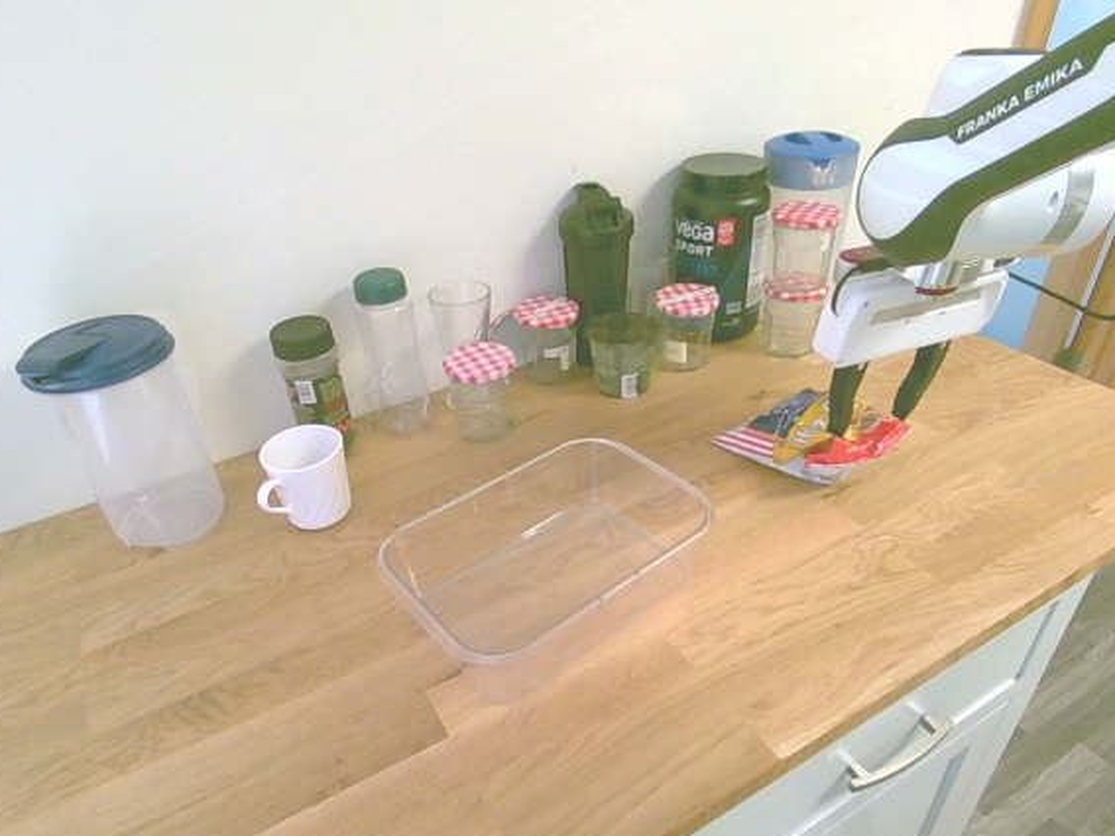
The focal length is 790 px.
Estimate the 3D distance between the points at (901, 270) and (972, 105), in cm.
20.4
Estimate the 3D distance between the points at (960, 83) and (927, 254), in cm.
15.6
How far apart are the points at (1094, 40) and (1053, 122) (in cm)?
4.1
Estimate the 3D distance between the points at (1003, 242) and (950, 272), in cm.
11.5
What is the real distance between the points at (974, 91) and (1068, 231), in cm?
13.0
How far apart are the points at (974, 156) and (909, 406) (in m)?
0.367
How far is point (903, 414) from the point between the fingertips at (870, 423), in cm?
4.0
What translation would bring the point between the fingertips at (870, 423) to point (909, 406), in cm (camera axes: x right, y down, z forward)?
3.9, -1.8, -0.2
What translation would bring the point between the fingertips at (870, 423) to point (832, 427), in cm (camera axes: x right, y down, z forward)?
-4.6, 0.5, -1.9
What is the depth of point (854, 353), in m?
0.702
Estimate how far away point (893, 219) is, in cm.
54.3
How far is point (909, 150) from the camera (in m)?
0.528
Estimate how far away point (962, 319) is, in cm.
74.2
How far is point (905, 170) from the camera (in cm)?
52.9
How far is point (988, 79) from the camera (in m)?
0.577
